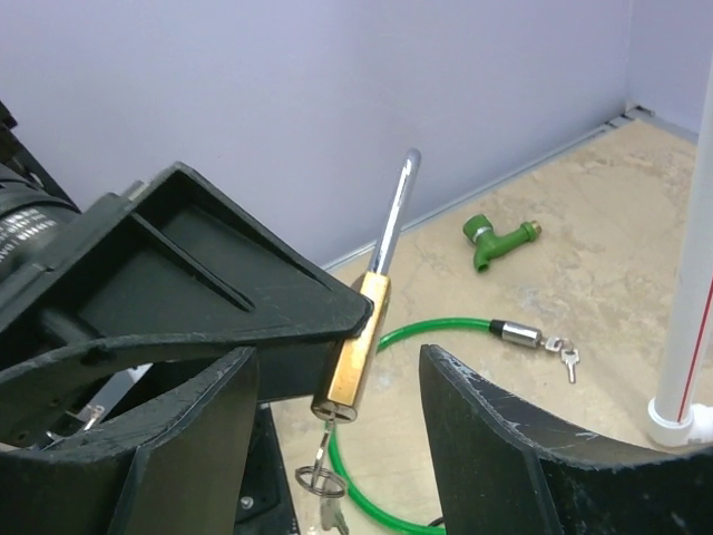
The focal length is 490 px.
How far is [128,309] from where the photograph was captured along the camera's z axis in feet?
0.483

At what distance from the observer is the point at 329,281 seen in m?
0.156

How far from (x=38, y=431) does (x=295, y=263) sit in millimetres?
102

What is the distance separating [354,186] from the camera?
0.781m

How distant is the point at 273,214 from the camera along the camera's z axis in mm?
765

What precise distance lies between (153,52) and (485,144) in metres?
0.520

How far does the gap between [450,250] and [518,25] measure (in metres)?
0.342

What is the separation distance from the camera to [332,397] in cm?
14.6

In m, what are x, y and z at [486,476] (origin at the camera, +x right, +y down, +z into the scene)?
(0.021, 0.034, 0.079)

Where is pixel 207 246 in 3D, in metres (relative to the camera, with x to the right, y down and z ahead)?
(-0.049, -0.007, 0.159)

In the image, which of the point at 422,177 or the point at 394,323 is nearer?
the point at 394,323

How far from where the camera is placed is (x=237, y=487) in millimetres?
123

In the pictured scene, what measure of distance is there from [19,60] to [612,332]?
74.2 cm

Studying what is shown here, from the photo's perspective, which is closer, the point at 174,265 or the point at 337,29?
the point at 174,265

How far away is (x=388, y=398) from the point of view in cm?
58.1

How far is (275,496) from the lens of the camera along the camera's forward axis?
0.528 metres

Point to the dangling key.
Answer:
[320,474]

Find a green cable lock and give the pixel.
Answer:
[519, 332]

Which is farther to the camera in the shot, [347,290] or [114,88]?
[114,88]
